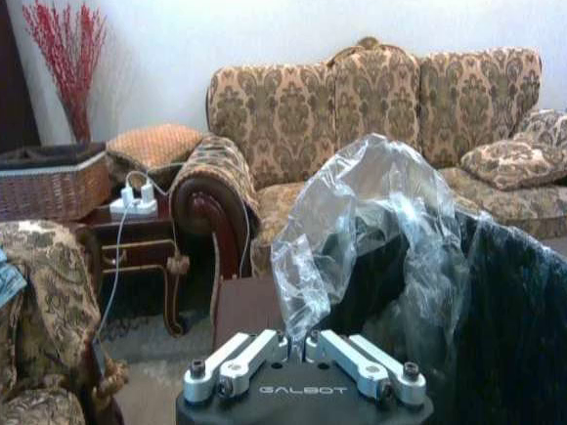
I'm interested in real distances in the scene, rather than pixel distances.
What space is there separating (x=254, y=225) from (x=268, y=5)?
1189 millimetres

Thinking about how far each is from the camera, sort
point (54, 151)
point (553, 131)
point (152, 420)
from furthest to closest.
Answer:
1. point (553, 131)
2. point (54, 151)
3. point (152, 420)

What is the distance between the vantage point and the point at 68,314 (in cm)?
80.8

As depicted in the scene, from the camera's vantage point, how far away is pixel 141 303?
1551mm

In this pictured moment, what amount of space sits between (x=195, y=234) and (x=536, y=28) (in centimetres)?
255.1

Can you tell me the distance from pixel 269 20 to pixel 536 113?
5.613 ft

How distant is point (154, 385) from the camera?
1.33 m

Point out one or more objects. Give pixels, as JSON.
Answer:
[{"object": "clear liner", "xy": [371, 219]}]

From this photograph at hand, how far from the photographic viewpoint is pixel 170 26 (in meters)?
1.97

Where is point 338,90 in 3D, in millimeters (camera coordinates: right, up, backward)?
(331, 553, -1928)

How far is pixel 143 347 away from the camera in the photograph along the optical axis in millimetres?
1495

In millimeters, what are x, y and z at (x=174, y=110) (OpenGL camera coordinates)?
(-722, 504, -2084)

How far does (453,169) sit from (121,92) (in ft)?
6.92

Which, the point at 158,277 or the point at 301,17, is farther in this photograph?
the point at 301,17

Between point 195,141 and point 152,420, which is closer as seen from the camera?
point 152,420

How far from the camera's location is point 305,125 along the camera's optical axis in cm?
190.1

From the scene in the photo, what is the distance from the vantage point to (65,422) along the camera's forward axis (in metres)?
0.69

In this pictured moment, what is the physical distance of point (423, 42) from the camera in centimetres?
219.6
